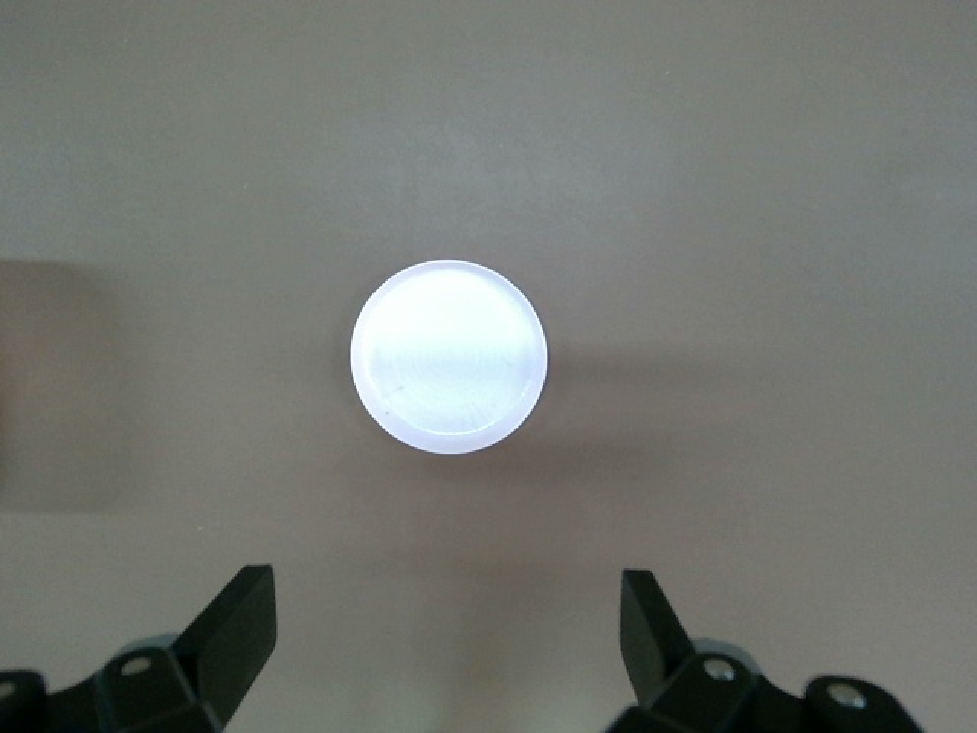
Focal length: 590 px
Measured along the approach axis, the fingertips are short of the pink plate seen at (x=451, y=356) by 41 centimetres.
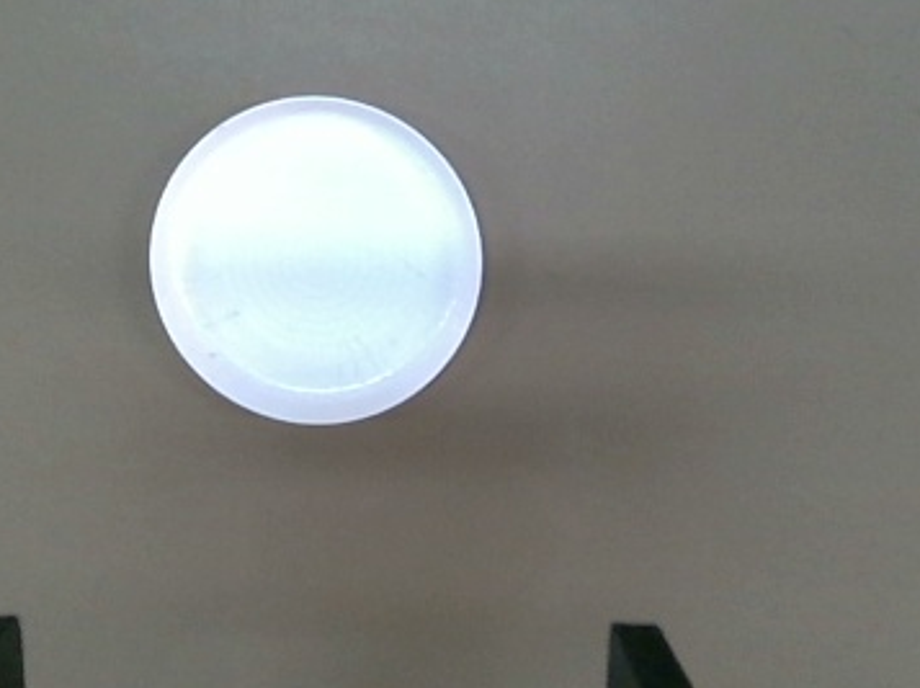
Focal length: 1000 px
Measured along the approach axis, the fingertips are short of the pink plate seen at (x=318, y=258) by 41 centimetres.
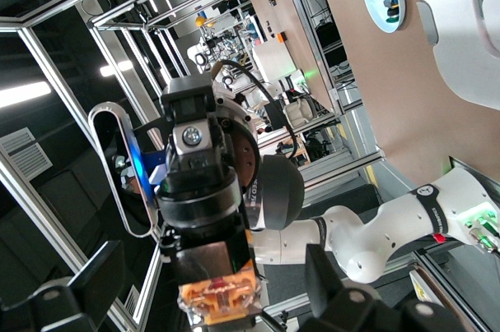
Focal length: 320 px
Measured along the approach axis, the fingertips are short of the switch seen at (x=220, y=304) by 6 centimetres.
